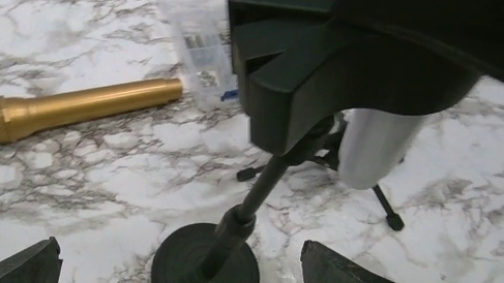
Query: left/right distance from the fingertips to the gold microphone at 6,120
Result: Estimate: 18.9 cm left.
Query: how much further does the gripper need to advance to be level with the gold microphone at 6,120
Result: About 24.7 cm, forward only.
